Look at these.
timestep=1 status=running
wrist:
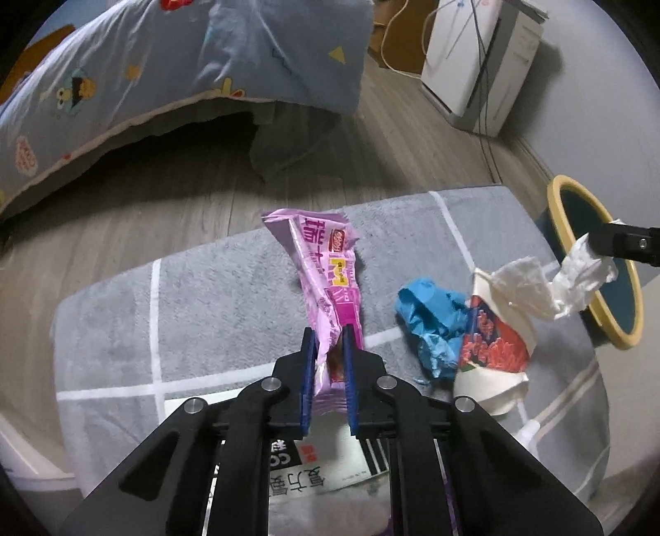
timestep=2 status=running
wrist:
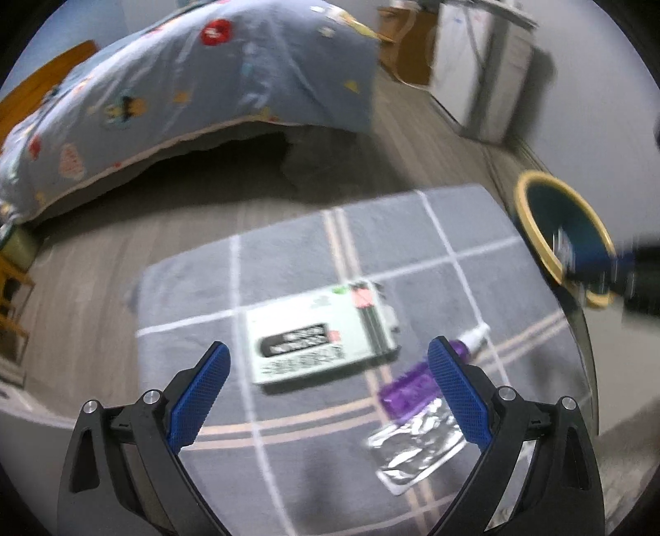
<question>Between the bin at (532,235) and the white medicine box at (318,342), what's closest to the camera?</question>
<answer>white medicine box</answer>
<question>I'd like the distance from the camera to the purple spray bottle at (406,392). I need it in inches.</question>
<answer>7.1</answer>
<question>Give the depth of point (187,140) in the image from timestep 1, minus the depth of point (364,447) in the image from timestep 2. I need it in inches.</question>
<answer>16.4</answer>
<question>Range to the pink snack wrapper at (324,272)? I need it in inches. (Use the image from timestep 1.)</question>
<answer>5.8</answer>
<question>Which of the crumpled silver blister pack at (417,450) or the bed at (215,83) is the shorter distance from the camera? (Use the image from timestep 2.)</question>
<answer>crumpled silver blister pack</answer>
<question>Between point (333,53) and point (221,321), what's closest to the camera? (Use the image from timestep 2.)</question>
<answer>point (221,321)</answer>
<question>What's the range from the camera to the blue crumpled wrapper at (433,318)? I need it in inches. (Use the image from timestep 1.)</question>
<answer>4.9</answer>
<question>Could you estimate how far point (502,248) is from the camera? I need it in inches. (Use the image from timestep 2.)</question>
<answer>10.7</answer>
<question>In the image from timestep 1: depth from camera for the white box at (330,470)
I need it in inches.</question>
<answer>4.1</answer>
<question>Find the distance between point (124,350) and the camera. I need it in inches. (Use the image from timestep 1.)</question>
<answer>5.3</answer>
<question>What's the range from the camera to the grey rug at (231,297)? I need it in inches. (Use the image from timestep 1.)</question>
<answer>6.3</answer>
